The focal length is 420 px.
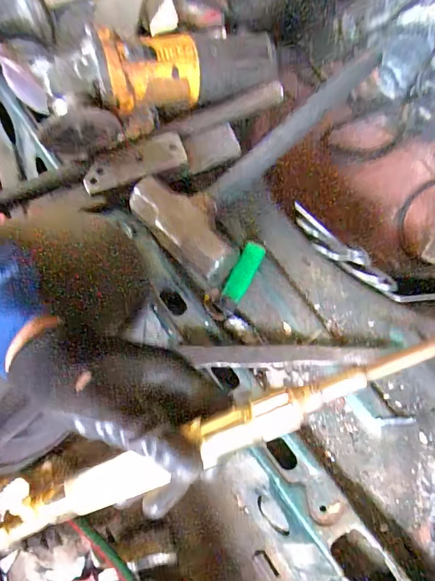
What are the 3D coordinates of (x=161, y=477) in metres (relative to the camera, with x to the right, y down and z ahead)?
(-0.035, 0.119, 0.246)

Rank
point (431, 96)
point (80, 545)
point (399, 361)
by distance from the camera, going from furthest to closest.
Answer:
point (431, 96), point (80, 545), point (399, 361)

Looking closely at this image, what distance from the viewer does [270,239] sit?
1.696ft

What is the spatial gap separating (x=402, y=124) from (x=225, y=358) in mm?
517

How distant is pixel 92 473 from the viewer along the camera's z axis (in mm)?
247

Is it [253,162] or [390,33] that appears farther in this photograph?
[390,33]

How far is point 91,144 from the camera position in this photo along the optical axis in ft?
1.66

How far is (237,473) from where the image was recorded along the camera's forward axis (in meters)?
0.45

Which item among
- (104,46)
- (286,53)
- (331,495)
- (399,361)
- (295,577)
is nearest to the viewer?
(399,361)

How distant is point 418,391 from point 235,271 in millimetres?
228

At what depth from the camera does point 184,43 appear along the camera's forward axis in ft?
1.70

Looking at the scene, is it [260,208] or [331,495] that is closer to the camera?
[331,495]

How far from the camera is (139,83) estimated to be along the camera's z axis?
502 millimetres

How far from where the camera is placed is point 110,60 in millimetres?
485

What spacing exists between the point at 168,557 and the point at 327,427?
1.015 ft

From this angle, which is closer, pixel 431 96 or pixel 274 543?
pixel 274 543

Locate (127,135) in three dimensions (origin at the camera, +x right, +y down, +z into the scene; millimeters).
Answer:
(-105, -166, 530)

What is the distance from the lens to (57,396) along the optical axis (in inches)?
9.32

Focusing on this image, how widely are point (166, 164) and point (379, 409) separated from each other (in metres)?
0.35

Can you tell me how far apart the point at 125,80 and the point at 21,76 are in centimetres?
15.8

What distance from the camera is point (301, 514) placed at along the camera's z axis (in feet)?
1.22

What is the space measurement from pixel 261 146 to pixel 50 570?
25.99 inches

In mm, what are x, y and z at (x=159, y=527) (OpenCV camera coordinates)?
(-82, 334, 530)
